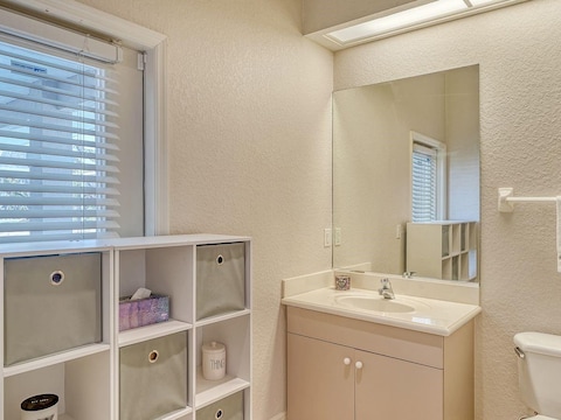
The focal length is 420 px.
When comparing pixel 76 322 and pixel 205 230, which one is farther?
pixel 205 230

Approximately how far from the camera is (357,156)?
2.66 meters

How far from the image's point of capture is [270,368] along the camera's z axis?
227 cm

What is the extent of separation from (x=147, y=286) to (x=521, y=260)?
1771 millimetres

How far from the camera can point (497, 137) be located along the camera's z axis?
7.20 ft

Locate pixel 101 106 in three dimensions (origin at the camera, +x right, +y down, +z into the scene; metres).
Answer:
(-0.70, -0.40, 1.61)

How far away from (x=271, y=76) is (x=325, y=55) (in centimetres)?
59

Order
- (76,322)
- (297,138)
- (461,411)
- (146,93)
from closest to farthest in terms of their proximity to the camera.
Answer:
(76,322) < (146,93) < (461,411) < (297,138)

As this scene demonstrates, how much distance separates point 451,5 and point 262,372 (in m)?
2.14

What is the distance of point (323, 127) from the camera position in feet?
8.74

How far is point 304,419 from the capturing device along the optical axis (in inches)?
89.3

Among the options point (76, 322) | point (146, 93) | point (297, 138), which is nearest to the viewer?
point (76, 322)

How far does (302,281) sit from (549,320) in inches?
48.0

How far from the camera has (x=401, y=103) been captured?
2.50 m

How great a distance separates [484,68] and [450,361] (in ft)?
4.85

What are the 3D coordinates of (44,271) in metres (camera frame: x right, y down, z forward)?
(-0.67, 0.17, 1.17)

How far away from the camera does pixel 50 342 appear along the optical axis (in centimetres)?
118

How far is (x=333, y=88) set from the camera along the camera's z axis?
2.74 metres

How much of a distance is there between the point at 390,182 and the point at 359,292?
2.25 ft

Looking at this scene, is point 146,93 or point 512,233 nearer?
point 146,93

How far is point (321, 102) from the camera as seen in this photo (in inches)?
104

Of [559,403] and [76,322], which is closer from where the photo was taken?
[76,322]

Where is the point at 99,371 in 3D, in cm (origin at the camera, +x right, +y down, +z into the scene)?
(-58, 52, 132)
